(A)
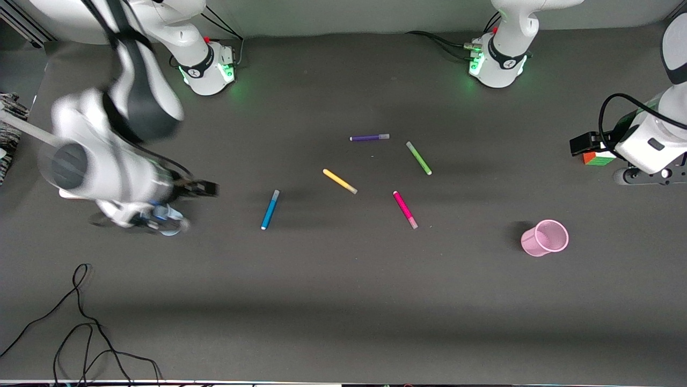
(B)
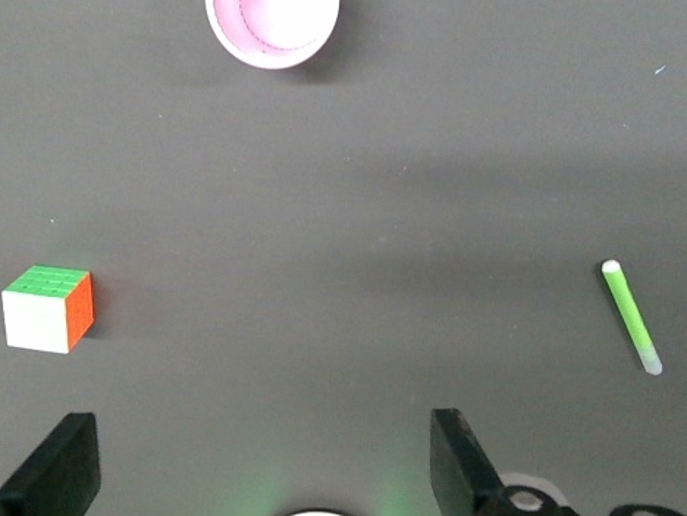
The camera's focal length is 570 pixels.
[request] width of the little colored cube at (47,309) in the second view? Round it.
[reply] 3 in.
